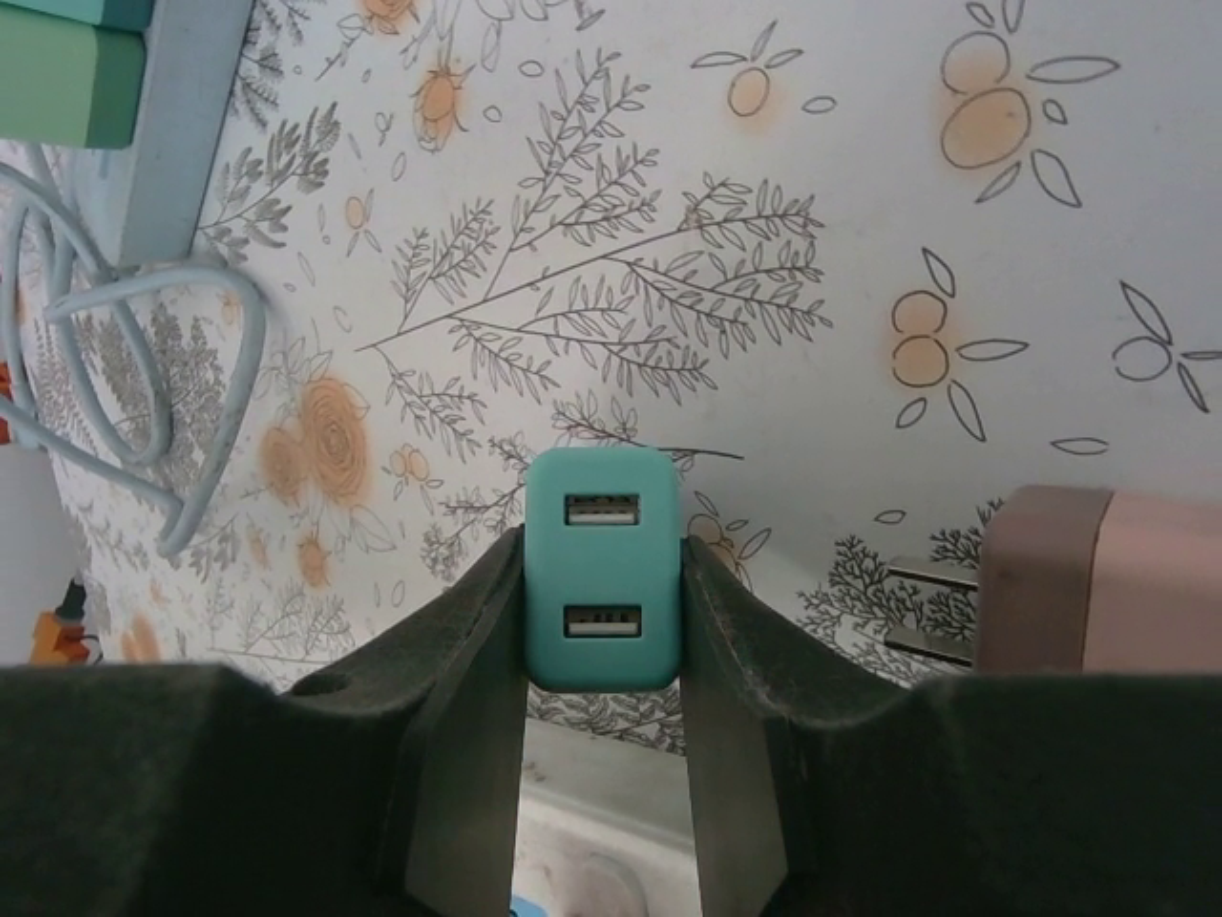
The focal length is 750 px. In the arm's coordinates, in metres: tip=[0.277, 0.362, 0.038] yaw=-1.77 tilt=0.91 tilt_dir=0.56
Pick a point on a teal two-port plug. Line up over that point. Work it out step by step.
Teal two-port plug: pixel (604, 568)
Spot straight below the gripper: (683, 519)
Offset right in the picture ≈ 0.017 m, ignoring height (the point only appears left of the landing spot because of the viewpoint)
Offset up in the picture ≈ 0.008 m, ignoring height (the point only appears below the landing spot because of the viewpoint)
Picture right, in the arm's axes = (cos(yaw), sin(yaw)) = (cos(-1.77), sin(-1.77)) = (-0.198, -0.980)
Picture up, in the arm's axes = (-sin(yaw), cos(yaw)) = (0.980, -0.198)
Move = offset right × picture right + offset up × picture up = 0.017 × (-0.198, -0.980) + 0.008 × (0.980, -0.198) = (0.004, -0.018) m
New position = tip + move = (0.277, 0.362) + (0.004, -0.018) = (0.281, 0.344) m
Distance to move = √(0.004² + (-0.018)²) = 0.018 m
Lined up before the move (within 0.02 m)? 0.018 < 0.02, so yes
